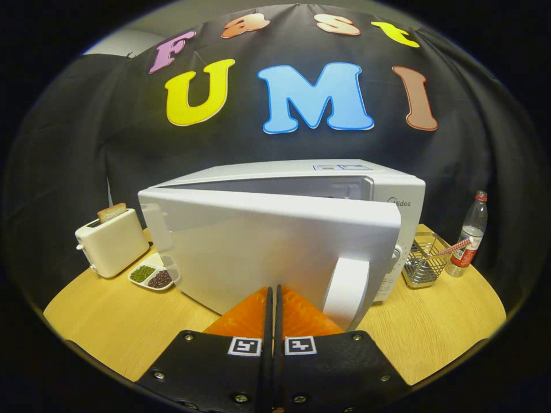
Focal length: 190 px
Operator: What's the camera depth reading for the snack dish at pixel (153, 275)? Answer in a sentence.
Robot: The depth is 37 cm.
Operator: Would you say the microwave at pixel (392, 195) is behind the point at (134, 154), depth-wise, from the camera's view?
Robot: no
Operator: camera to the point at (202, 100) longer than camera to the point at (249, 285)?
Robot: yes
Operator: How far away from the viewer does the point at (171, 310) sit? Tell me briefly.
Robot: Estimated at 26 cm.
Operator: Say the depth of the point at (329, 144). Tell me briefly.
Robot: Looks like 53 cm.
